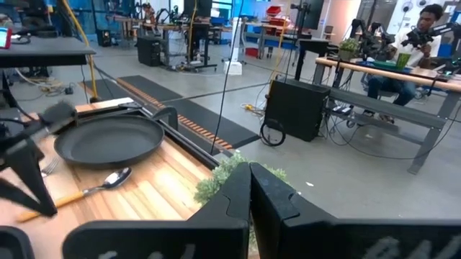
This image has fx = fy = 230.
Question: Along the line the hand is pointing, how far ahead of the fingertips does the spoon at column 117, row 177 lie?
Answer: 31.8 centimeters

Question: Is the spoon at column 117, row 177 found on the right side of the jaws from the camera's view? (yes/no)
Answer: no

